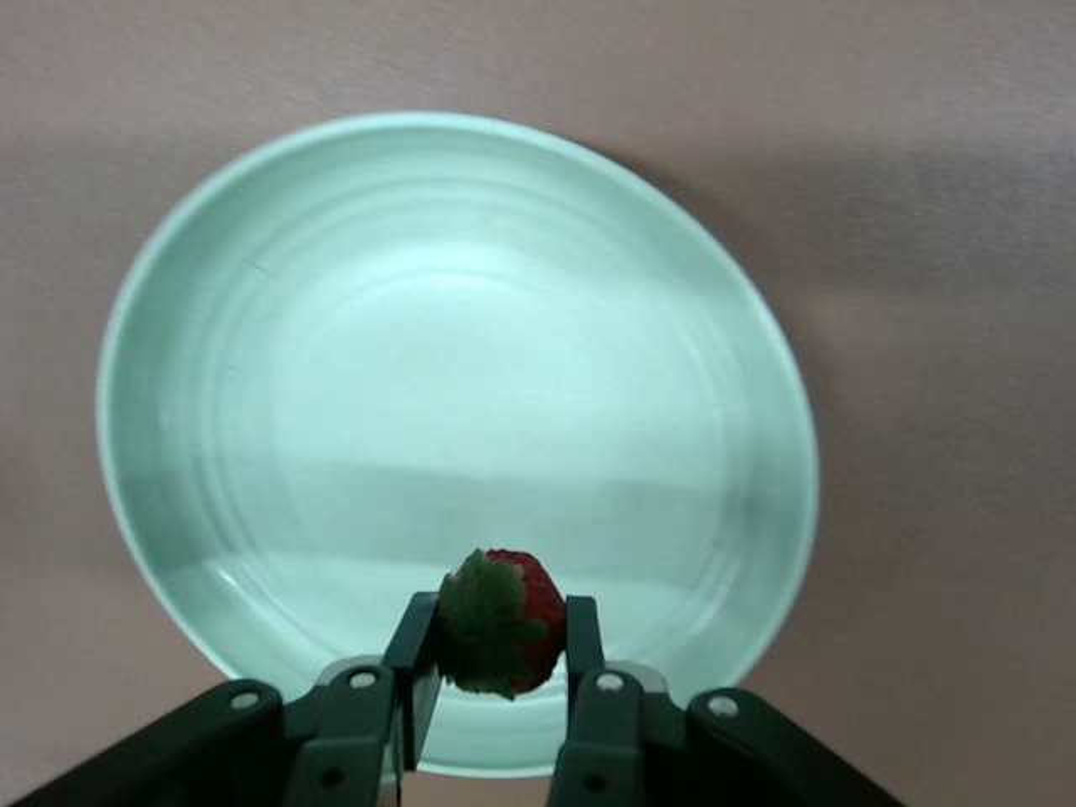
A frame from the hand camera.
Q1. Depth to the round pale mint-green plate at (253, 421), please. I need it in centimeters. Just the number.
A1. 19.9

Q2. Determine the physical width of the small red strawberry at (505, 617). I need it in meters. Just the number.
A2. 0.028

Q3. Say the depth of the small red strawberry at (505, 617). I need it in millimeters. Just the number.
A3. 141

